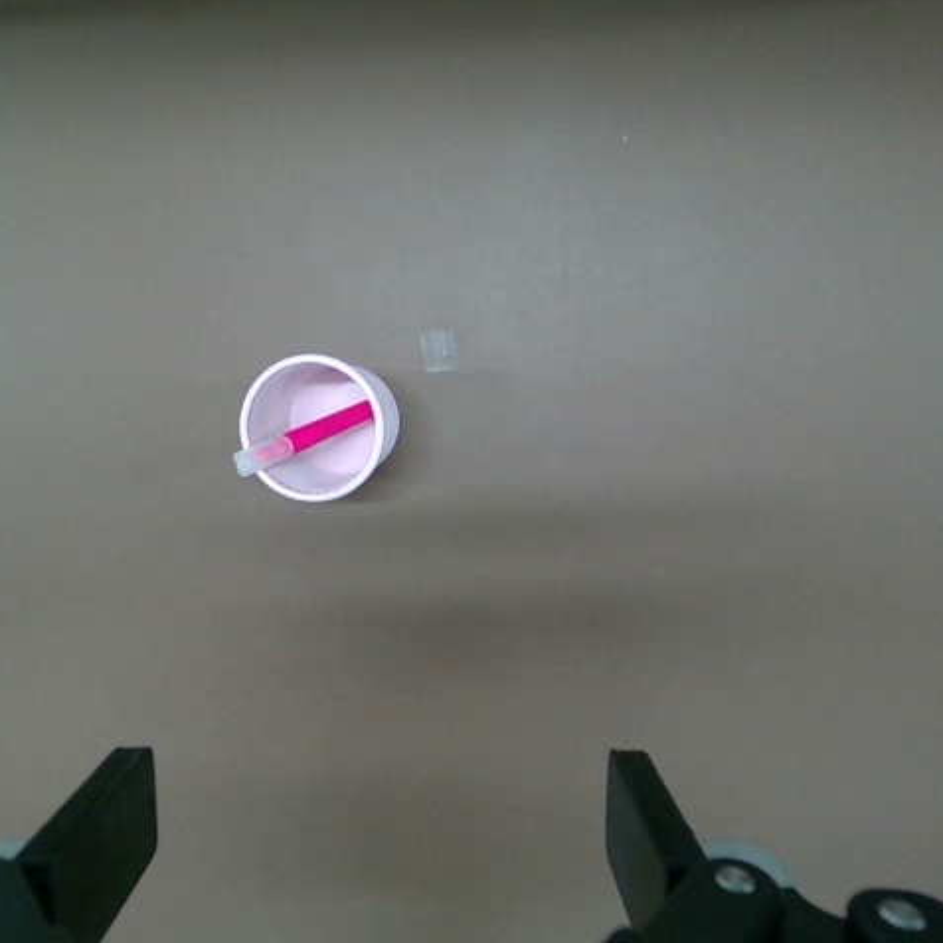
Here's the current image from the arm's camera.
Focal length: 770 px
Q1. Up-down offset from the TCP line to the pink marker, per the wrist camera? No need to be exact.
A1. up by 6 cm

Q2. the depth at the pink marker? No need to be exact.
A2. 48 cm

Q3. If you want to line up with the pink marker, is it a left or a right move?
A3. left

